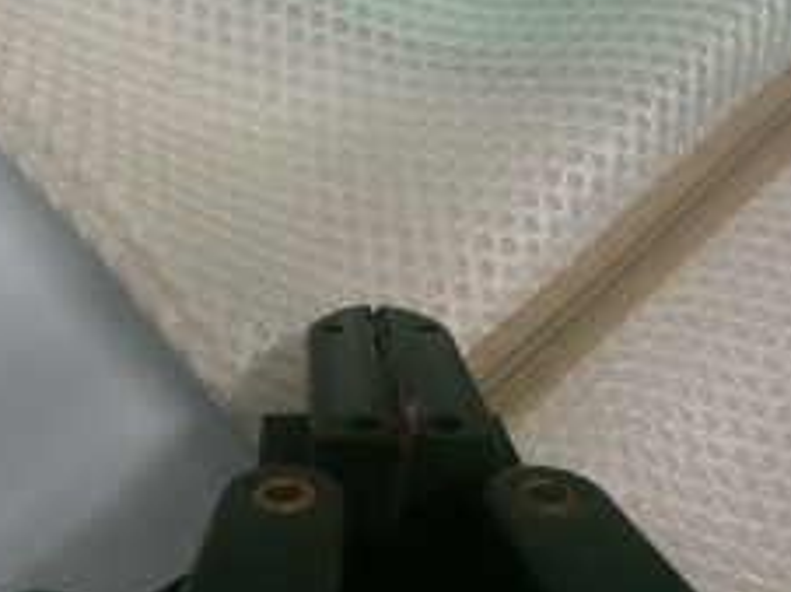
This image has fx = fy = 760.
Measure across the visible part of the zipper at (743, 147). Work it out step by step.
True size: about 1.4 cm
Edges: (722, 123), (772, 178)
Size in pixels = sqrt((772 - 722)^2 + (178 - 123)^2) = 74 px
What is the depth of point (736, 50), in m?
0.15
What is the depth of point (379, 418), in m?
0.08
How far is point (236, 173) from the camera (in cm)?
13.1
